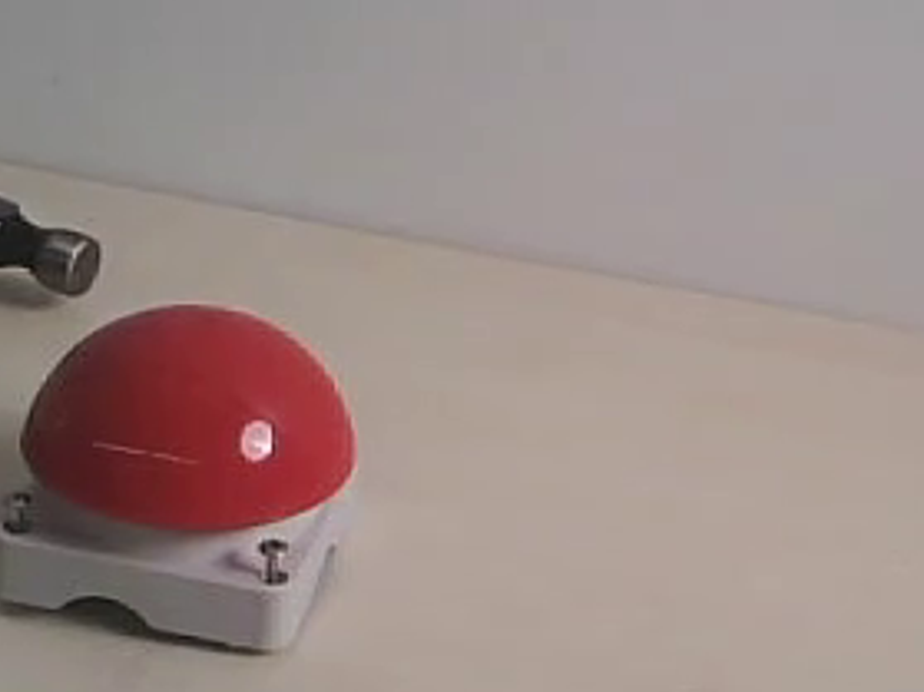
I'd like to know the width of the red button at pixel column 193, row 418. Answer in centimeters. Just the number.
8.5
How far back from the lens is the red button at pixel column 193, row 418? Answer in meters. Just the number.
0.428
